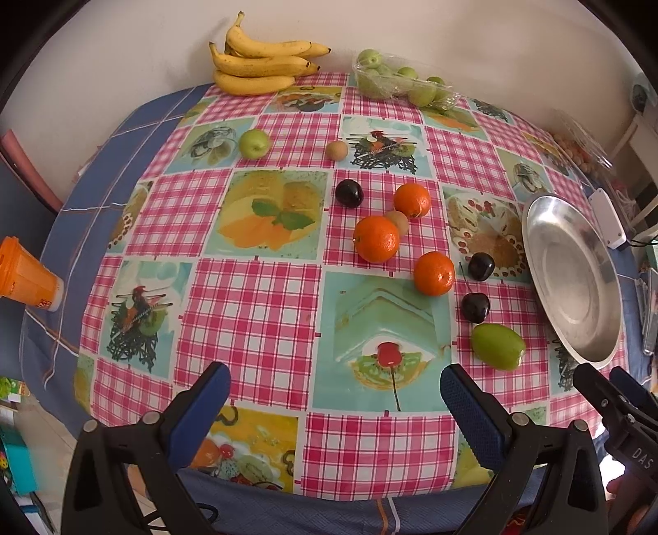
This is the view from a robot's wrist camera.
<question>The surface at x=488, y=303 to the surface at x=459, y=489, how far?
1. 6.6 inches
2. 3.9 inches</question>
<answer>1</answer>
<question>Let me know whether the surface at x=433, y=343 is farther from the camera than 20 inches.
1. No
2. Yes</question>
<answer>1</answer>
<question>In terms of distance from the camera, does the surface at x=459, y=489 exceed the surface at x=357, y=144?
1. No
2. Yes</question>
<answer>1</answer>
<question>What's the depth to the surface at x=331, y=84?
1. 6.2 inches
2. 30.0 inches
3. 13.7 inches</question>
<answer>3</answer>
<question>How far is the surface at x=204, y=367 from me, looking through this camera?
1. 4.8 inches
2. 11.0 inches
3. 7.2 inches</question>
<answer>3</answer>
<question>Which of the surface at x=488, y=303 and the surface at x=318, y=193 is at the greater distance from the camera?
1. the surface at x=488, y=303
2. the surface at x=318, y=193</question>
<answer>2</answer>
